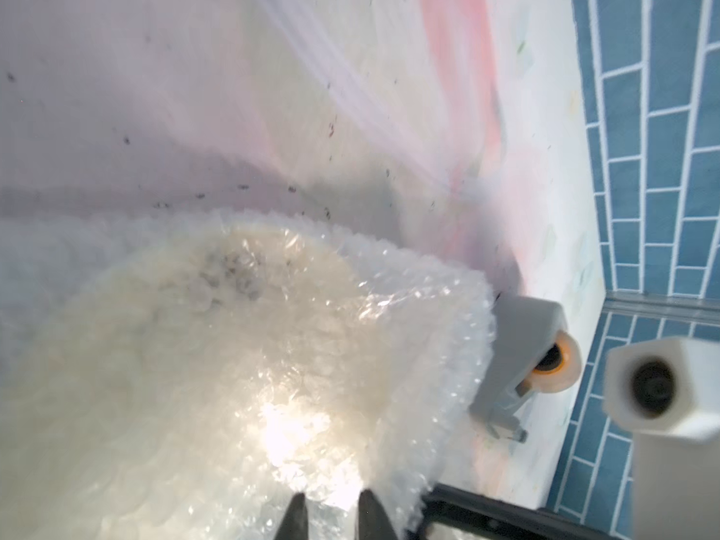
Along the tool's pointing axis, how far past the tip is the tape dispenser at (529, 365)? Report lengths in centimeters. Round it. 14 cm
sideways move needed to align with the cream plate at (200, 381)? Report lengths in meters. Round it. left 0.05 m
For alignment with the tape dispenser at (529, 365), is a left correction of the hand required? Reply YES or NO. NO
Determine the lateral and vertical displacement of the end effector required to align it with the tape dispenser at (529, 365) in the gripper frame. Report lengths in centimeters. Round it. right 15 cm; down 7 cm
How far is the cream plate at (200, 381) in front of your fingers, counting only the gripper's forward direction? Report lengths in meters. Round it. 0.03 m
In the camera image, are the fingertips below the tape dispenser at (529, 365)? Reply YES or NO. YES
